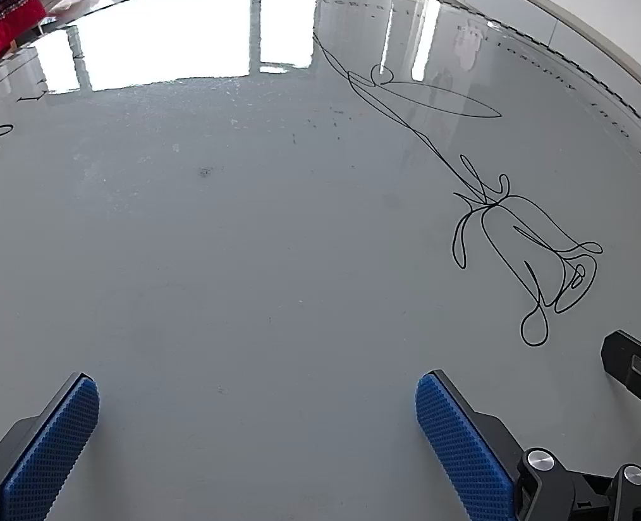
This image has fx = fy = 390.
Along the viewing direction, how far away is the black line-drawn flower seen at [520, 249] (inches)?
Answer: Roughly 6.3 inches
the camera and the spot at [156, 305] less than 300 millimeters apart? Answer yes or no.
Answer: Yes
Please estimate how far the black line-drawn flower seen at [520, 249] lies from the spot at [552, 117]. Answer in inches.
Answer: Roughly 6.8 inches
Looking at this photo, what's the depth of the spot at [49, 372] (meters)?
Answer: Roughly 0.100 meters
